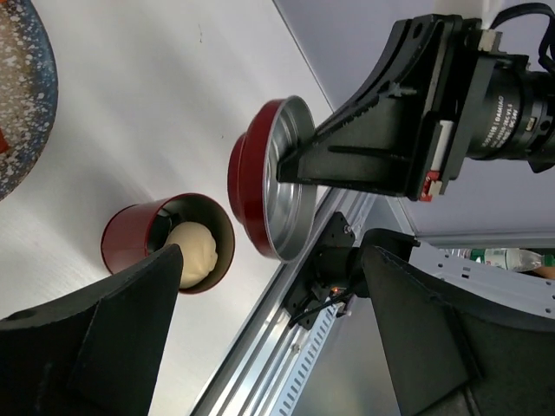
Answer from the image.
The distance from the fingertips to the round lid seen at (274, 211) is 59 millimeters.
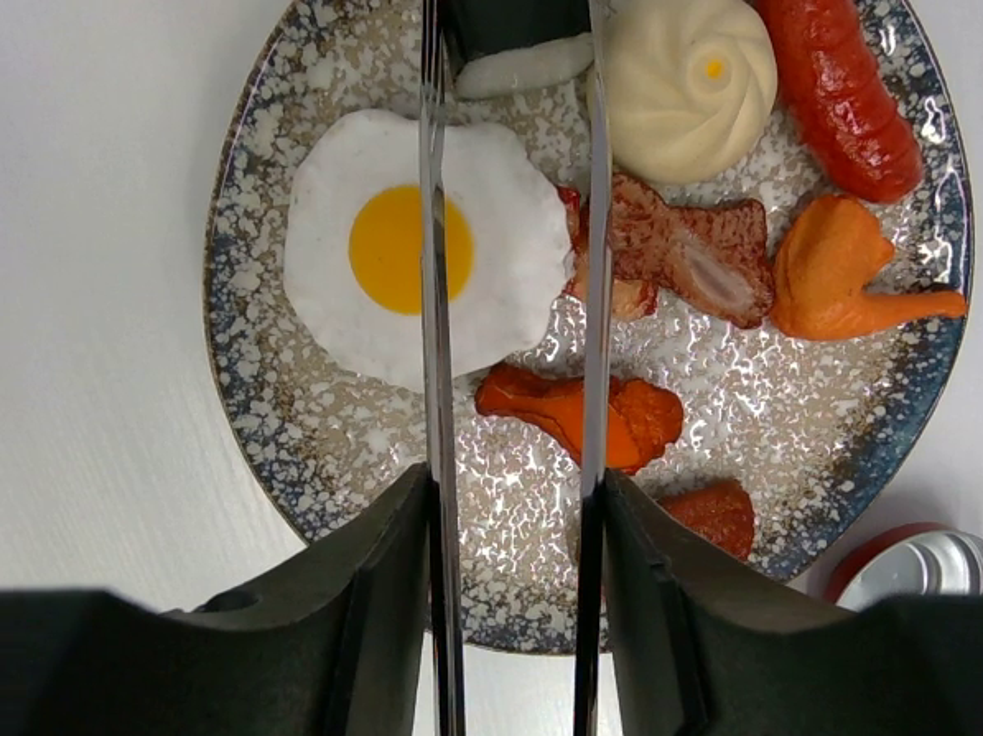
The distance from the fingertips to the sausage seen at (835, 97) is 159 millimeters.
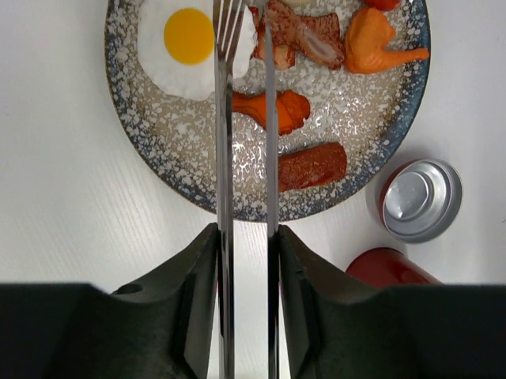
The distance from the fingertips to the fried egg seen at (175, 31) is 171 millimeters.
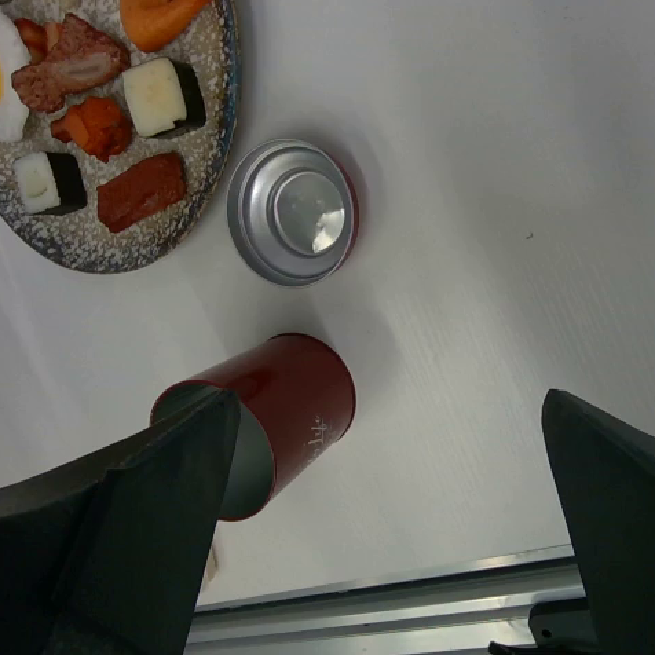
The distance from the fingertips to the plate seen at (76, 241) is 364 millimeters.
